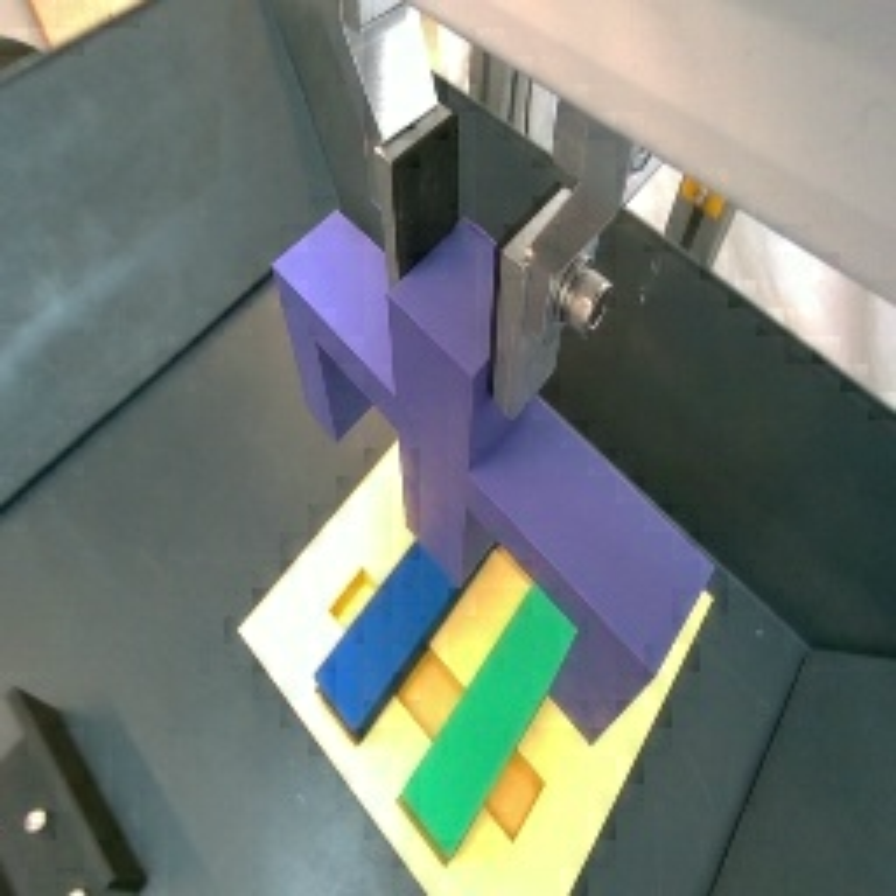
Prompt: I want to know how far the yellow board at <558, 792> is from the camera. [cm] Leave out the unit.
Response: 32.6

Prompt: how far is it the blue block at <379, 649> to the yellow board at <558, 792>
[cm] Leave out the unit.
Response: 12.5

